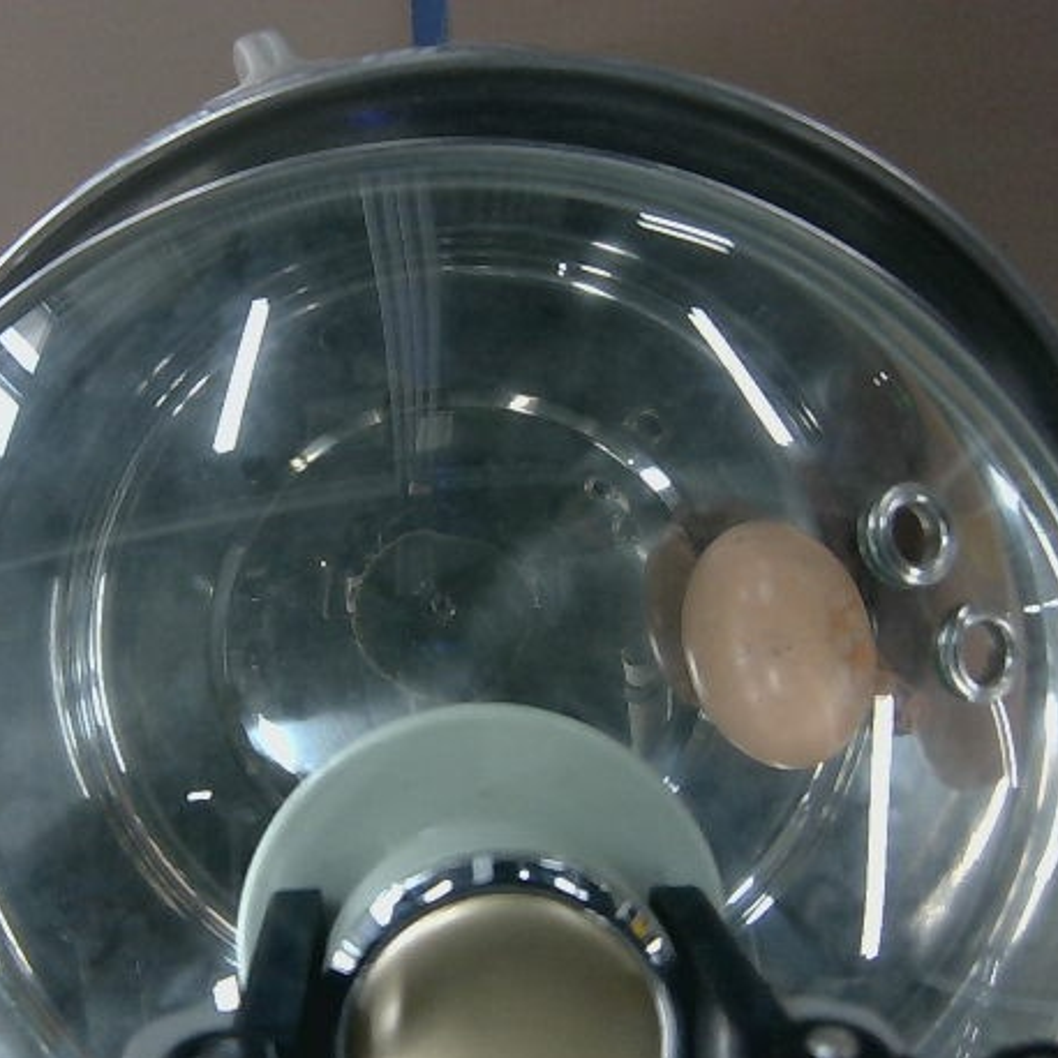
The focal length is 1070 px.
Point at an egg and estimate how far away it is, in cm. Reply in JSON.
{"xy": [777, 629], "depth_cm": 24.0}
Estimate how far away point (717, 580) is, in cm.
25.2
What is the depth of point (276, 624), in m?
0.281
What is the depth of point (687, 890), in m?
0.153
